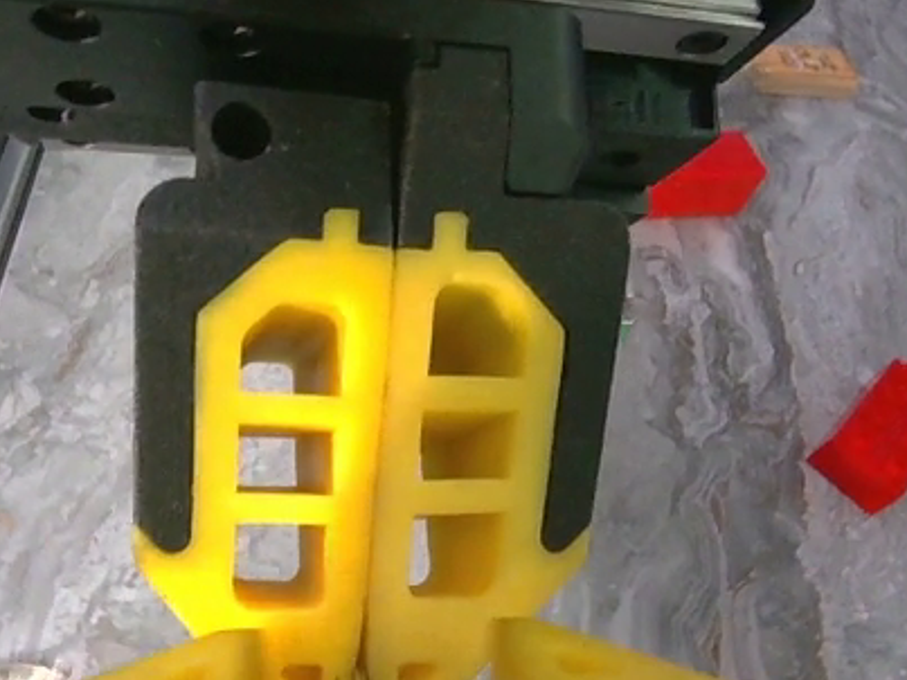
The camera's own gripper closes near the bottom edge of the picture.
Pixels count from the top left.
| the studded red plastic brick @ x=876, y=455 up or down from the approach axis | down |
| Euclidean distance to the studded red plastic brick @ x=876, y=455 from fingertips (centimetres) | 30.7 |
